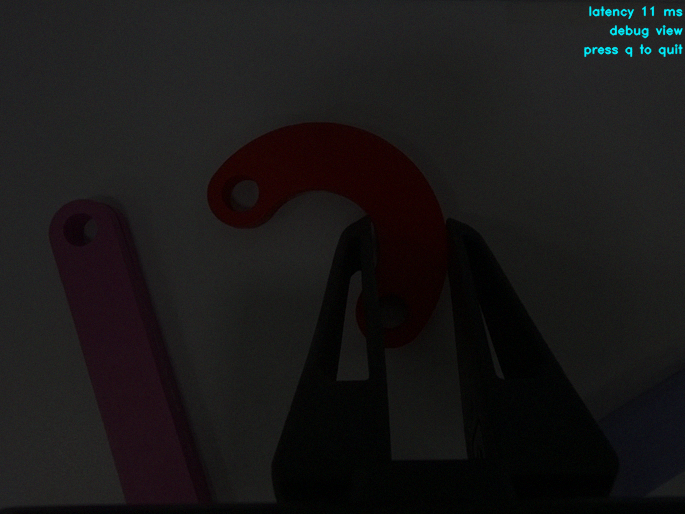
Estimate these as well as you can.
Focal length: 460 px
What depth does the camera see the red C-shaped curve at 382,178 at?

0.116 m.

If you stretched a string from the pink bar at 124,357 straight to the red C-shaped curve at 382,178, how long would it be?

0.081 m.

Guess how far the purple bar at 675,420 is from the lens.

0.108 m.

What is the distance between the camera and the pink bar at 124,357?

0.124 m.

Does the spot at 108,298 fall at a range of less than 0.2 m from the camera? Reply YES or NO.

YES.

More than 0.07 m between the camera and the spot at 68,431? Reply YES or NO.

YES.

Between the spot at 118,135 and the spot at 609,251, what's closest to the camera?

The spot at 609,251.

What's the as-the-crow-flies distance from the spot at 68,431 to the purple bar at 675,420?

0.160 m.

